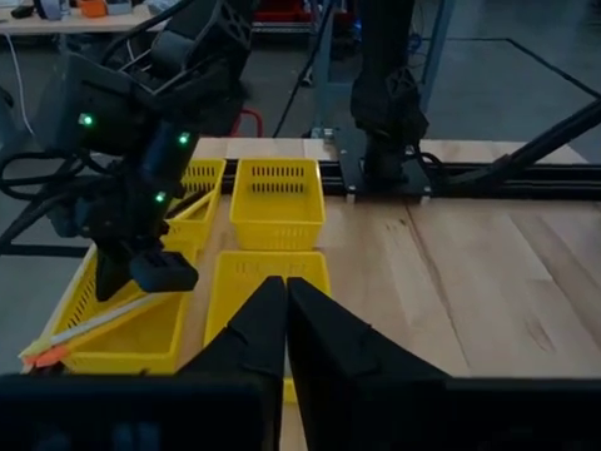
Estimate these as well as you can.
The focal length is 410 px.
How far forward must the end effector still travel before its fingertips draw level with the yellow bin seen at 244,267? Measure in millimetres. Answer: Something like 295 mm.
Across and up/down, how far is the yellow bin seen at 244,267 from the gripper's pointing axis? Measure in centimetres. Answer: It's 2.1 cm left and 13.0 cm down.
